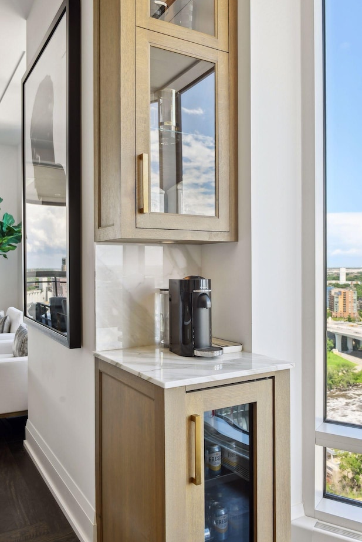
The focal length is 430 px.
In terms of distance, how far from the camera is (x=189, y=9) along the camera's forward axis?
65.3 inches

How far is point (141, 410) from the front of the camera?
1.42m

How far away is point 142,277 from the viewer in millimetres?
1869

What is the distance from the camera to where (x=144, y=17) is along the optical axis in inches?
60.6

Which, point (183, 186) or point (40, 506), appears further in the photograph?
point (40, 506)

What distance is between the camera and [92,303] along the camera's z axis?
1826 millimetres

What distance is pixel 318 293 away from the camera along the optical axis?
185 cm

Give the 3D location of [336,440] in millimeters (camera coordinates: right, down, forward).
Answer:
(637, 694, 1769)

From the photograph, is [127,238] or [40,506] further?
[40,506]

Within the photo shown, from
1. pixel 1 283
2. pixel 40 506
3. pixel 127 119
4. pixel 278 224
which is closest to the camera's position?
pixel 127 119

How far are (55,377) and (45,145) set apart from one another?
4.27 feet

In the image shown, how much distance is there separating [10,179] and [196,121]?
5839 mm

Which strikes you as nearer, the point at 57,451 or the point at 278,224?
the point at 278,224

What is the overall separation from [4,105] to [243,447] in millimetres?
4657

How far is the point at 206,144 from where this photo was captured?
1.67 m

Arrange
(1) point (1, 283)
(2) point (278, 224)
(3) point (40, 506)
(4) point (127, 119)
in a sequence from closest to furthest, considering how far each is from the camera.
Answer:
(4) point (127, 119) → (2) point (278, 224) → (3) point (40, 506) → (1) point (1, 283)

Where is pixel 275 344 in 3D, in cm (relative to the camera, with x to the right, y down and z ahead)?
(39, 30, 177)

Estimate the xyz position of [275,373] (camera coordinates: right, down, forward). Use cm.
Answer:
(33, 36, 151)

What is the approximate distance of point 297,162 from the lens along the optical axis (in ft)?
6.11

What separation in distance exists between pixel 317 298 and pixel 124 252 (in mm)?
841

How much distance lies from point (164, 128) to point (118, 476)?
4.26 ft

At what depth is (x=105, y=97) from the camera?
1.67 metres

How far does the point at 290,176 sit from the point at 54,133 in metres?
1.25
